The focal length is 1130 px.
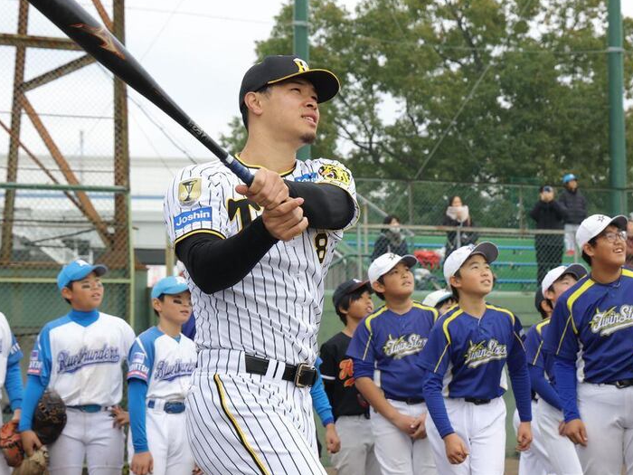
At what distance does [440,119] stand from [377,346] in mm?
19528

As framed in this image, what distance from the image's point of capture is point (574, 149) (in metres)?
26.6

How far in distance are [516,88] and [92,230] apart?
15.8 meters

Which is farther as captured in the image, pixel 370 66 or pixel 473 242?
pixel 370 66

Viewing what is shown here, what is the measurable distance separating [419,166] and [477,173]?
1.41 m

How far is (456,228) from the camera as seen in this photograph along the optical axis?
13746 millimetres

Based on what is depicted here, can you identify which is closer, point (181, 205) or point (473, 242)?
point (181, 205)

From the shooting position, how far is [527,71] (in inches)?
1031

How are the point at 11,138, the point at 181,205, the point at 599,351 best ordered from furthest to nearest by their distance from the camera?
the point at 11,138 → the point at 599,351 → the point at 181,205

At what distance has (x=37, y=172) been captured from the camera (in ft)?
41.0

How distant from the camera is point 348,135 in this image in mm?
27297

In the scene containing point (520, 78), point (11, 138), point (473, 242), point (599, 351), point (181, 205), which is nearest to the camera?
point (181, 205)

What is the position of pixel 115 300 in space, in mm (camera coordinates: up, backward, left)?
(-713, -12796, 2266)

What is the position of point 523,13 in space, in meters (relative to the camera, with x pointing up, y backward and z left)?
(5.61, -28.28, -5.17)

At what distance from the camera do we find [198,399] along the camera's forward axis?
11.7 ft

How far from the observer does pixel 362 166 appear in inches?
1078

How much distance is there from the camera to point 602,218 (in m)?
6.94

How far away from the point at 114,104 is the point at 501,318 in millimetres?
6675

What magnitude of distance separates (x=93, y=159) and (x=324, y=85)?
916 cm

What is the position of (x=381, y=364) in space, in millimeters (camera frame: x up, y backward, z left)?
(-883, -7904, -451)

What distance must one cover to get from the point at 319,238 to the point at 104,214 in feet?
30.5

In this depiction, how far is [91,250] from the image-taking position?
41.9ft

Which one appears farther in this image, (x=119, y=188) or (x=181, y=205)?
(x=119, y=188)
